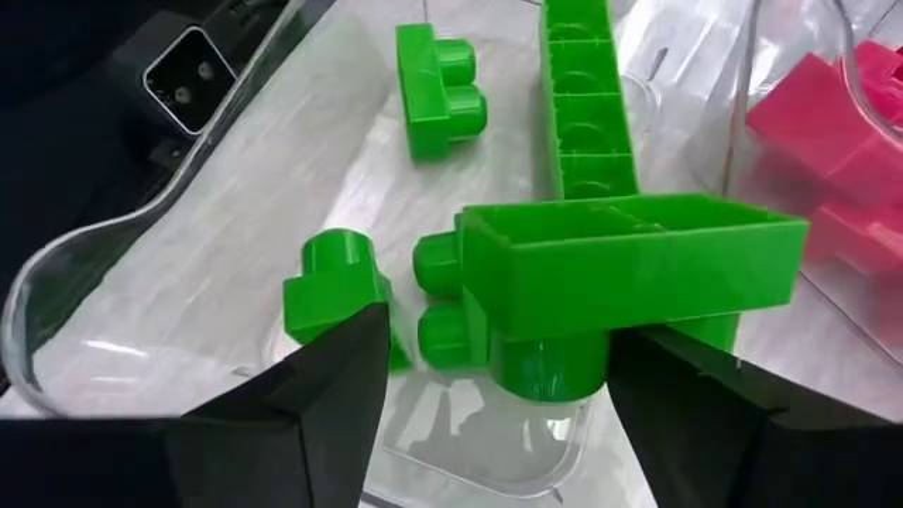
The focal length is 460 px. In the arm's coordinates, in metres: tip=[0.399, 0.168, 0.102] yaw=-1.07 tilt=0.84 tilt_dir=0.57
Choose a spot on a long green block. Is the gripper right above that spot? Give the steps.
Long green block: at (620, 280)
Where the gripper would land: (494, 329)
Error right in the picture ~ 0.022 m
Error up in the picture ~ -0.002 m
Picture right, in the arm's axes = (cos(yaw), sin(yaw)) = (cos(-1.07), sin(-1.07)) = (0.480, -0.877)
Picture up, in the arm's axes = (-sin(yaw), cos(yaw)) = (0.877, 0.480)
Move = error right * picture right + error up * picture up = 0.022 * (0.480, -0.877) + (-0.002) * (0.877, 0.480) = (0.009, -0.020) m
New position = tip + move = (0.399, 0.168) + (0.009, -0.020) = (0.408, 0.148) m
Distance to move = sqrt(0.009**2 + (-0.020)**2) = 0.022 m
Lined up (within 0.02 m)? 0.022 >= 0.02, so no
